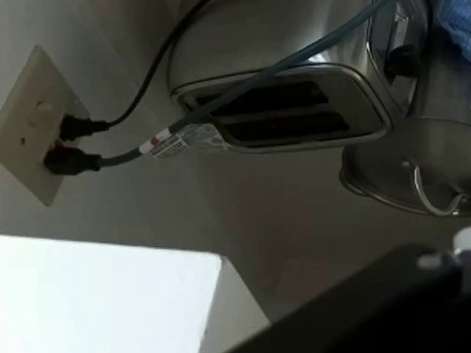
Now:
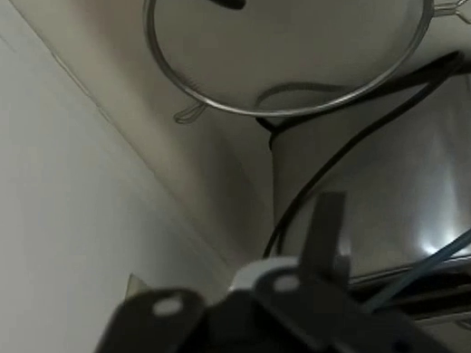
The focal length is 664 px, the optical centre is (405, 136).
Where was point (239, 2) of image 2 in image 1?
out of view
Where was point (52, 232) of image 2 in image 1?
out of view
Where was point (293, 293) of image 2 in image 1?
on the gripper
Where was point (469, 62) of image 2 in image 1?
out of view
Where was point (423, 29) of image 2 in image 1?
out of view
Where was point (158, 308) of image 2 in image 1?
on the gripper
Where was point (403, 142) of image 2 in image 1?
out of view
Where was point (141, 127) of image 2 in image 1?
out of view
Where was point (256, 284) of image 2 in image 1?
on the gripper
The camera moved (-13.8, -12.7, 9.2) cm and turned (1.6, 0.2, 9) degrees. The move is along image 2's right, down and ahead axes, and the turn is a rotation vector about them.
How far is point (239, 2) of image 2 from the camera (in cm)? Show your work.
Same point in image 1: out of view, so can't triangulate
Estimated depth ≈ 28.2 cm
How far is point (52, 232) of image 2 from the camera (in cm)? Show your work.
Same point in image 1: out of view, so can't triangulate
Estimated depth ≈ 44.3 cm
